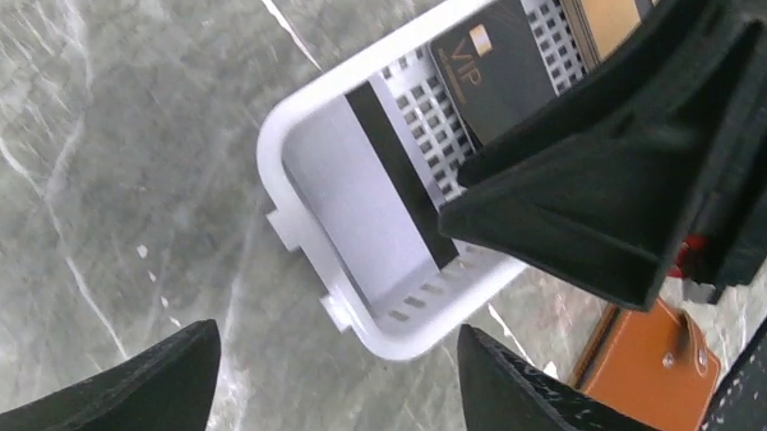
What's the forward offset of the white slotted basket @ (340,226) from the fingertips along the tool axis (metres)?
0.078
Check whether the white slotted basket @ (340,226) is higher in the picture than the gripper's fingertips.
Yes
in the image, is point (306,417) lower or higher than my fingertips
Lower
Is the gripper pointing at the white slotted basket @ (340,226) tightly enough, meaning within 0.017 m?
No
